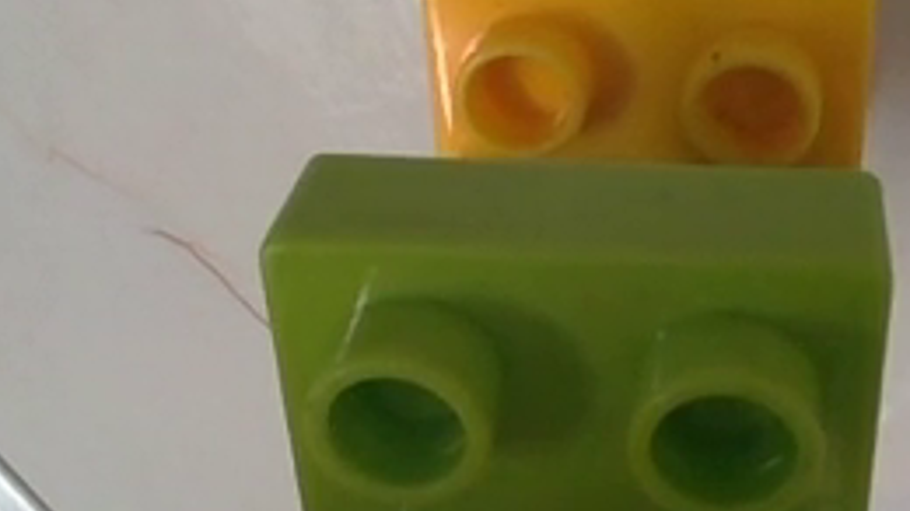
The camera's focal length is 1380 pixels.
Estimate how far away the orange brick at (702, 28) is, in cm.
9.6
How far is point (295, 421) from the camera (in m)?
0.076
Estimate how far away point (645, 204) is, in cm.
7.3
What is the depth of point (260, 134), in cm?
20.1
